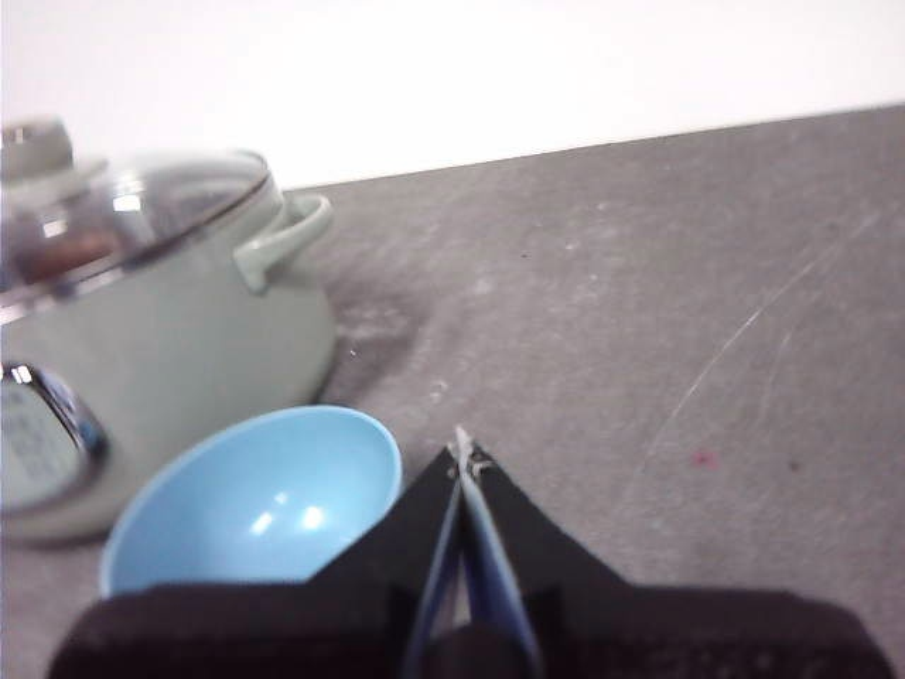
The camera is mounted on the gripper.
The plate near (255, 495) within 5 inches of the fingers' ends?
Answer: no
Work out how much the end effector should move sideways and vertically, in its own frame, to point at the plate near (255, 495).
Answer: left by 3.9 inches; down by 4.2 inches
